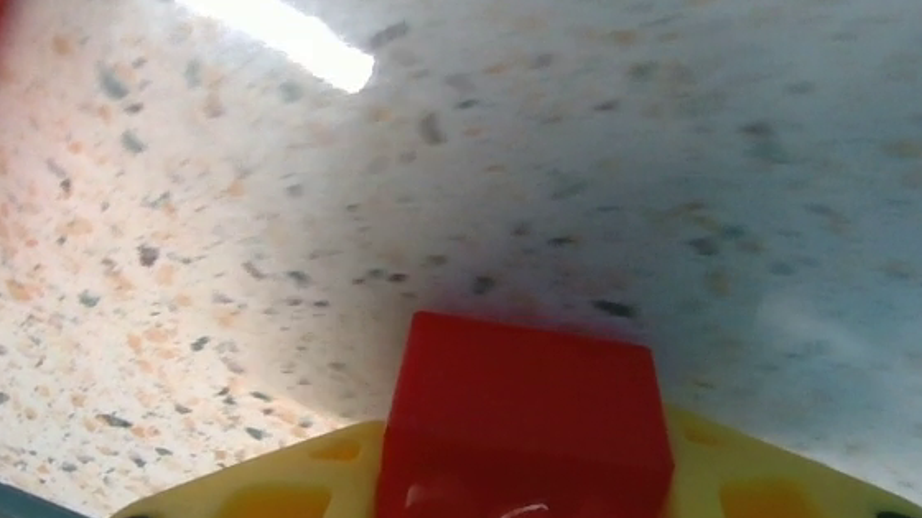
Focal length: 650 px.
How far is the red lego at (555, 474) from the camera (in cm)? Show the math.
True size ~ 3.1 cm
Endpoints: (384, 449), (666, 491)
Size in pixels = sqrt((666 - 384)**2 + (491 - 449)**2) = 285 px
Depth = focal length * true size / size in pixels = 650 * 3.1 / 285 = 7.1 cm
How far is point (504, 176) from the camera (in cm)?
7.8
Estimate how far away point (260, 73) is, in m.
0.074
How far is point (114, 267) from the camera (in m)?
0.091
